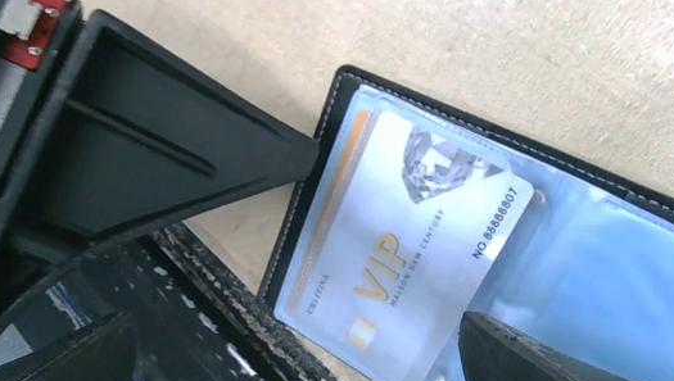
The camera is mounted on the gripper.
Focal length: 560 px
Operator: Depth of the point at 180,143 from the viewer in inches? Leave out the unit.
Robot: 6.4
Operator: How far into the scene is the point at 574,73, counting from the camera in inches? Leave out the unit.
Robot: 6.7
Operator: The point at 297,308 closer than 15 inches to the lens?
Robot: Yes.
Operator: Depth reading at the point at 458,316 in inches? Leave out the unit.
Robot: 7.2
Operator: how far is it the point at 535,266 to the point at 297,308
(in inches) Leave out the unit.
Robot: 3.5
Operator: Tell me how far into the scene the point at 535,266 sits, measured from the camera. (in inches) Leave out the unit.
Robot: 6.8
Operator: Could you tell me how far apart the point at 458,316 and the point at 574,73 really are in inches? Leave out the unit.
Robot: 3.2
